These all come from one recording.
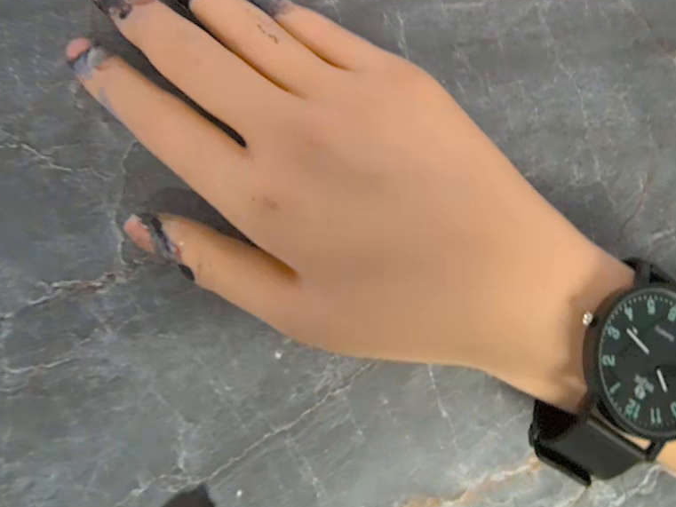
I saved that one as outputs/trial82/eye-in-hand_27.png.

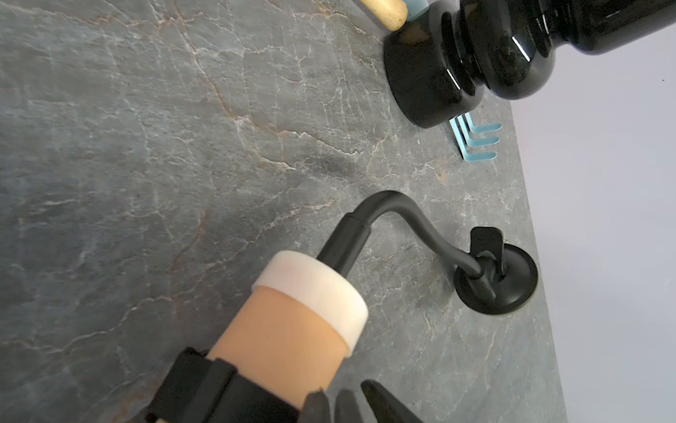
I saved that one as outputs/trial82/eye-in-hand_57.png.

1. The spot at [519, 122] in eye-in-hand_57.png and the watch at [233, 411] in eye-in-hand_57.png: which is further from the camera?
I think the spot at [519, 122] in eye-in-hand_57.png.
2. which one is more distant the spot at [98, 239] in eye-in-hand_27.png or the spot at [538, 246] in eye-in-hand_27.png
The spot at [98, 239] in eye-in-hand_27.png sits farther back.
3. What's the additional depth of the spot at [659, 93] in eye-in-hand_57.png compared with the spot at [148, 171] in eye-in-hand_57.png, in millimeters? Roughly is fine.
The spot at [659, 93] in eye-in-hand_57.png is farther by 360 mm.
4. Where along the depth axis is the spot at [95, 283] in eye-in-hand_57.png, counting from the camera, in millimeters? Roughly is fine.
Roughly 114 mm.
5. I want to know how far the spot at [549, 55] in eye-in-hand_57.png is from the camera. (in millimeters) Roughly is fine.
Its depth is about 254 mm.
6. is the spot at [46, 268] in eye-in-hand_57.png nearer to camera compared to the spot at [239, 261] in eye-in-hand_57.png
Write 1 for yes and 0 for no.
1
